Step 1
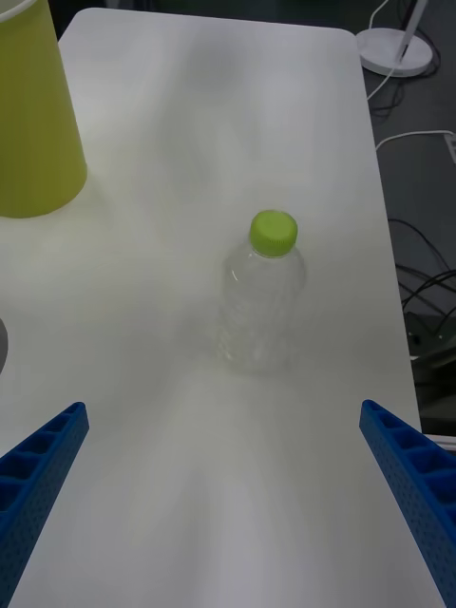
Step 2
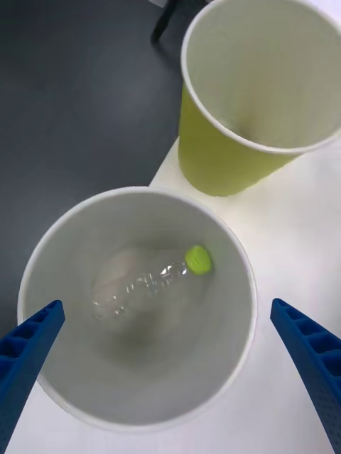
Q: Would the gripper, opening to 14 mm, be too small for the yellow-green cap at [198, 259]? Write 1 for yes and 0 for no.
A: 1
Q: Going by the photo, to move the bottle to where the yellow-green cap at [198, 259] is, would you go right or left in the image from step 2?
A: right
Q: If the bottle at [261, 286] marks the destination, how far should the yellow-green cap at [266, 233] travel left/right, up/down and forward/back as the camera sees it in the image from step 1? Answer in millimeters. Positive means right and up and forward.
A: -1, -33, +26
